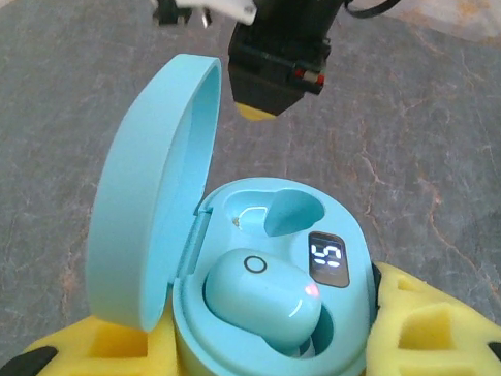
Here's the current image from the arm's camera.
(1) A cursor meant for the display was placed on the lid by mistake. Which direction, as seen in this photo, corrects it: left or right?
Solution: right
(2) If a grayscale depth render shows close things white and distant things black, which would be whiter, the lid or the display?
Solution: the lid
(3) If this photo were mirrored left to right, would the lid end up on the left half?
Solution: no
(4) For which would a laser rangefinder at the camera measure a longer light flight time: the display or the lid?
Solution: the display
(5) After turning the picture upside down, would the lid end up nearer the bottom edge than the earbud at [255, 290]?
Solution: yes
